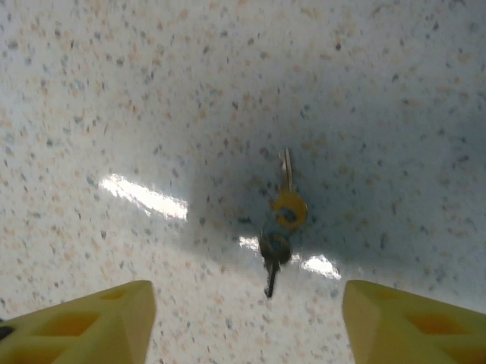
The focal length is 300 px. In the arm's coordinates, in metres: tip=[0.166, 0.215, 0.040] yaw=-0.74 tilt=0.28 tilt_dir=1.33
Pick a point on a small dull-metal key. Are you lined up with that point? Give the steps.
Small dull-metal key: at (287, 199)
Where the gripper would land: (257, 254)
Offset right in the image ≈ 0.012 m
Offset up in the image ≈ 0.024 m
Image right, in the arm's axes = (cos(yaw), sin(yaw)) = (cos(-0.74), sin(-0.74)) = (0.738, -0.674)
Image up, in the arm's axes = (-sin(yaw), cos(yaw)) = (0.674, 0.738)
Move = offset right × image right + offset up × image up = 0.012 × (0.738, -0.674) + 0.024 × (0.674, 0.738) = (0.025, 0.010) m
Target = tip + move = (0.166, 0.215) + (0.025, 0.010) = (0.191, 0.225) m
Length of the move = √(0.025² + 0.010²) = 0.027 m
Lined up (within 0.02 m)? 0.027 ≥ 0.02, so no
